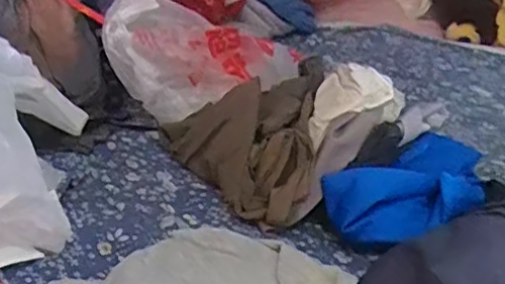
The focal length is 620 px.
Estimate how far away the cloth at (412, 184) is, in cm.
69.3
